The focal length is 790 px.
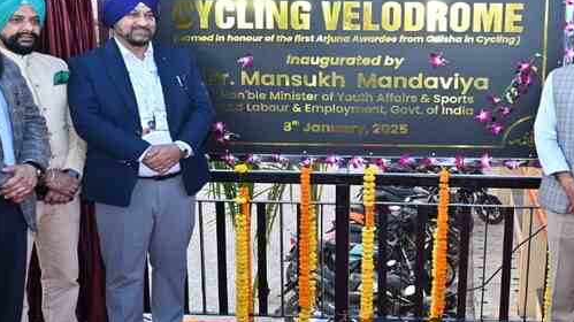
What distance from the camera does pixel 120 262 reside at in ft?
11.1

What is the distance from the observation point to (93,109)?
329 cm

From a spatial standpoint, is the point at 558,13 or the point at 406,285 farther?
the point at 406,285

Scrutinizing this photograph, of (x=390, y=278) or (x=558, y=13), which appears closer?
(x=558, y=13)

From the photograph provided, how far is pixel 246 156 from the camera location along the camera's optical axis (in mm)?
3733

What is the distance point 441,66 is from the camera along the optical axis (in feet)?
11.5

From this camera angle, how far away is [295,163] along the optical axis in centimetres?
370

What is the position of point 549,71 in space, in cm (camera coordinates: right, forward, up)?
(116, 344, 40)

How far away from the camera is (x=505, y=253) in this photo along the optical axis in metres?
3.86

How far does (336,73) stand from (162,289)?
4.04 feet

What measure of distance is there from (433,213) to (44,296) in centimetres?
393

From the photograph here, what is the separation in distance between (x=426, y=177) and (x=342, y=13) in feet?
2.71

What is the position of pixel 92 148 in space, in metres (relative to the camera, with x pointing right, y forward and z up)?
(-0.78, 3.36, 0.04)

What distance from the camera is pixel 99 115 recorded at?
3.29 metres

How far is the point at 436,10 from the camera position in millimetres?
3465

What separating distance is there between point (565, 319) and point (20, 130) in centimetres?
228

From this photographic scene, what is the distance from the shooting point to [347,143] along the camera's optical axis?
12.0 feet

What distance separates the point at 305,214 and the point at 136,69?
0.98 meters

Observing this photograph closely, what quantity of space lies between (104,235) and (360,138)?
1.20 metres

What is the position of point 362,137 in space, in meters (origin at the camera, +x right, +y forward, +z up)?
(0.35, 3.64, 0.11)

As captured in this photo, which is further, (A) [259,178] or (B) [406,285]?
(B) [406,285]
